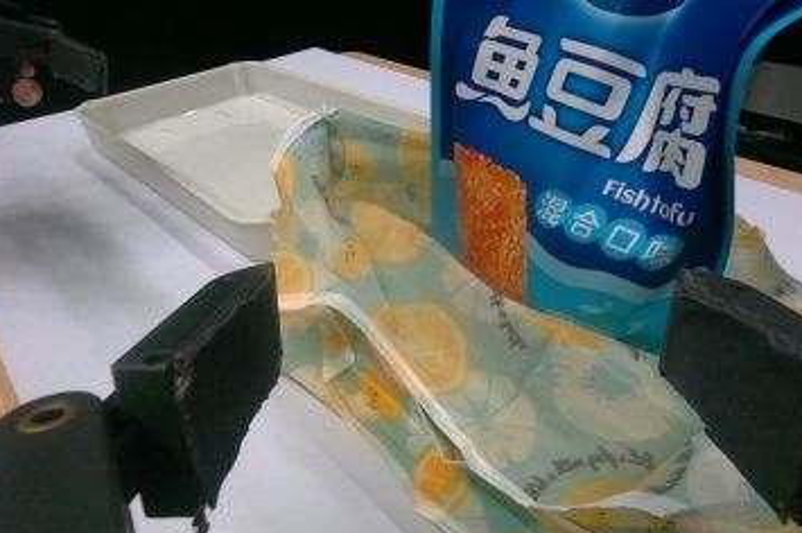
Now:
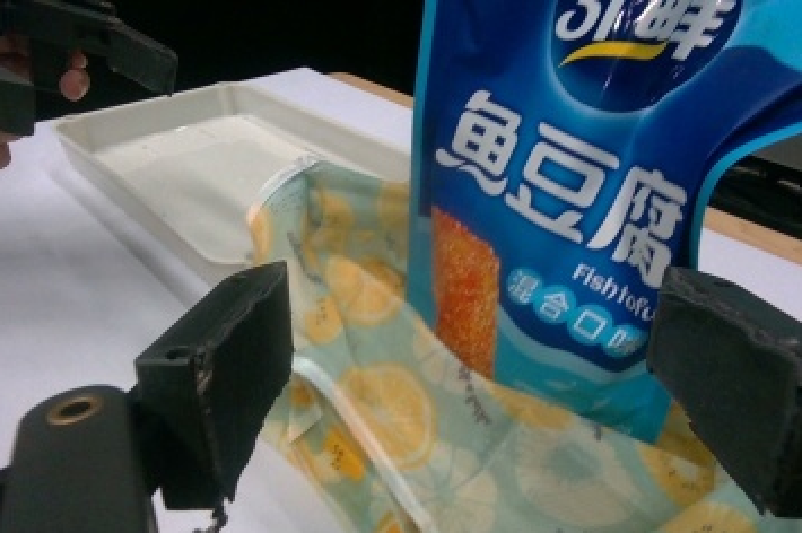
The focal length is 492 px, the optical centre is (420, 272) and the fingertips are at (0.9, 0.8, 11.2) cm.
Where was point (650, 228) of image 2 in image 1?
[682, 129]
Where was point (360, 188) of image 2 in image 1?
[380, 136]
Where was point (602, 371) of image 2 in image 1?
[637, 288]
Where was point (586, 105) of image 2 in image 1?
[609, 11]
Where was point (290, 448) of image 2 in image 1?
[325, 388]
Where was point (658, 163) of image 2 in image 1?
[687, 62]
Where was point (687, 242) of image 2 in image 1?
[723, 133]
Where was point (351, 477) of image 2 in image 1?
[387, 416]
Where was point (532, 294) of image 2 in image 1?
[561, 216]
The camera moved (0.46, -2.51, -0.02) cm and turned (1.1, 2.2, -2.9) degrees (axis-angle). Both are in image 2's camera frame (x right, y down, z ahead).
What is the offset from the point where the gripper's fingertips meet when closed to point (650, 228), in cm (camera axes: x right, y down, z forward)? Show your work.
Match in image 1: (682, 129)
Lens distortion: small
With the camera's turn undone = (682, 129) rotated by (-1.1, -2.2, 2.9) degrees = (663, 154)
Parallax in y = 154 - 228 = -74 px
Pixels from centre = 154 - 272 = -118 px
Depth = (focal length * move down - pixels from centre * move ahead) / parallax = (492 * (-2.51) - (-118) * (-0.02)) / (-74) = (-1234.92 - 2.36) / (-74) = -1237.28 / (-74) = 16.7 cm
Right of the camera = (x - centre x) * depth / focal length = (650 - 420) * 16.7 / 492 = 7.8 cm
Down from the camera = (y - centre y) * depth / focal length = (228 - 272) * 16.7 / 492 = -1.5 cm
Offset = (right, down, depth) - fingertips = (7.8, -1.5, 16.7) - (0.9, 0.8, 11.2) = (6.9, -2.3, 5.5) cm
If I closed now, would that point be between the fingertips? no
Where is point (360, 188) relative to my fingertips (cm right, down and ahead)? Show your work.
Match in image 1: (380, 136)
Lens distortion: small
With the camera's turn undone = (380, 136) rotated by (-1.1, -2.2, 2.9) degrees = (368, 143)
Parallax in y = 143 - 188 = -45 px
Pixels from centre = 143 - 272 = -129 px
Depth = (focal length * move down - pixels from centre * move ahead) / parallax = (492 * (-2.51) - (-129) * (-0.02)) / (-45) = (-1234.92 - 2.58) / (-45) = -1237.5 / (-45) = 27.5 cm
Right of the camera = (x - centre x) * depth / focal length = (360 - 420) * 27.5 / 492 = -3.4 cm
Down from the camera = (y - centre y) * depth / focal length = (188 - 272) * 27.5 / 492 = -4.7 cm
Offset = (right, down, depth) - fingertips = (-3.4, -4.7, 27.5) - (0.9, 0.8, 11.2) = (-4.3, -5.5, 16.3) cm
If I closed now, would that point be between the fingertips? no
